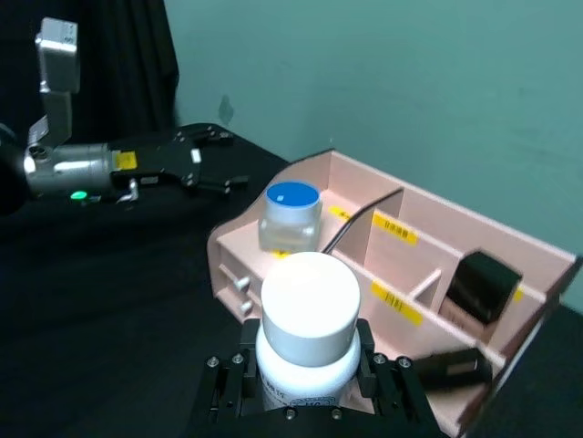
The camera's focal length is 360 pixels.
Question: narrower than 95 millimetres, the small blue-lidded jar?
Answer: Yep

Question: Report the point-to-point distance between the white bottle at pixel column 308, row 341 and the blue lid at pixel column 288, row 193. (in mm)
Answer: 244 millimetres

